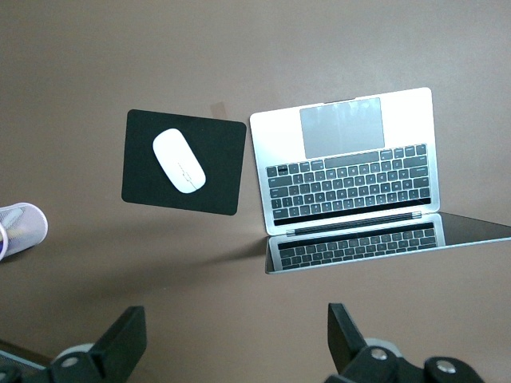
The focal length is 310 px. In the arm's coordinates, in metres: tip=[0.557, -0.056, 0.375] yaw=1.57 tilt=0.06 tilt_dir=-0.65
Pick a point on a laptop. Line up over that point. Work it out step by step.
Laptop: pixel (346, 167)
Where the gripper would land: (260, 200)
Error right in the image: about 0.148 m
Error up in the image: about 0.054 m
Image right, in the arm's axes = (cos(yaw), sin(yaw)) = (cos(1.57), sin(1.57)) = (0.001, 1.000)
Image up, in the arm's axes = (-sin(yaw), cos(yaw)) = (-1.000, 0.001)
Move = error right * image right + error up * image up = 0.148 * (0.001, 1.000) + 0.054 * (-1.000, 0.001) = (-0.054, 0.148) m
Goal = tip + move = (0.557, -0.056) + (-0.054, 0.148) = (0.503, 0.092) m
Length of the move = sqrt((-0.054)^2 + 0.148^2) = 0.158 m
Lined up before moving (within 0.02 m)? 0.158 >= 0.02, so no
